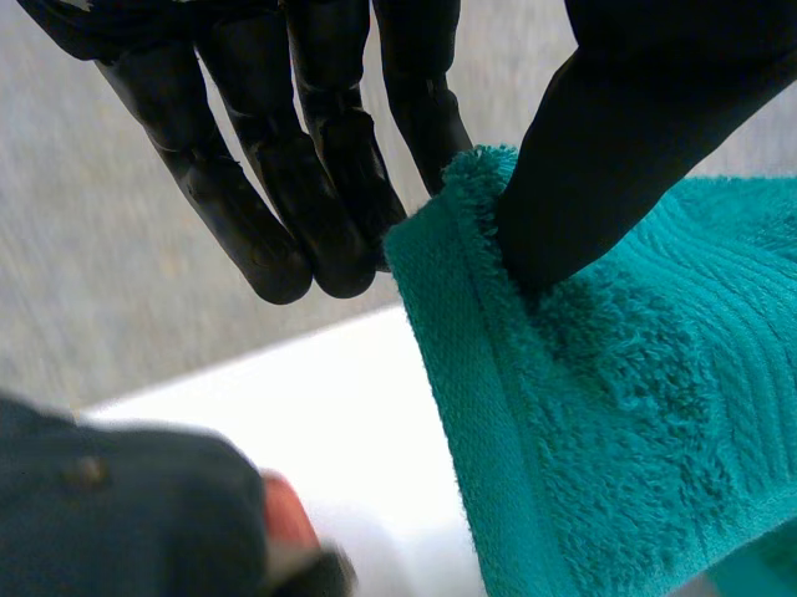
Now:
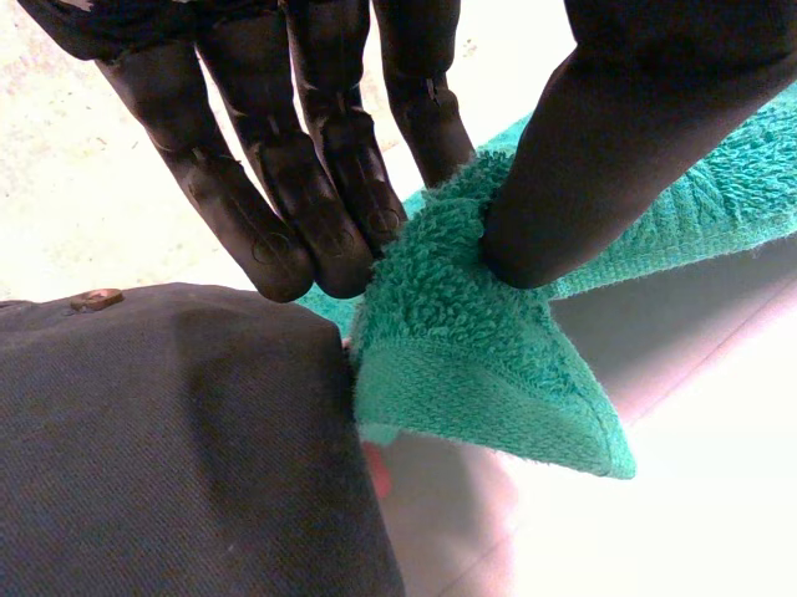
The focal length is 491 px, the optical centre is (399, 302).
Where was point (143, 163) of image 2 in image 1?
[219, 265]
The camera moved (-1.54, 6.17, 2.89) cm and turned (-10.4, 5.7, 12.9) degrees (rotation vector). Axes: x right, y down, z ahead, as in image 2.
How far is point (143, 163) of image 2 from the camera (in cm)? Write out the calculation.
In image 1: (219, 265)
Lens distortion: small
Without the rotation = (219, 265) rotated by (10.4, -5.7, -12.9) degrees = (142, 221)
Shift in y = 221 - 163 = 58 px
Pixels from centre = 221 - 302 = -81 px
Depth = (focal length * move down - pixels from centre * move ahead) / shift = (491 * 6.17 - (-81) * 2.89) / 58 = (3029.47 - (-234.09)) / 58 = 3263.56 / 58 = 56.3 cm
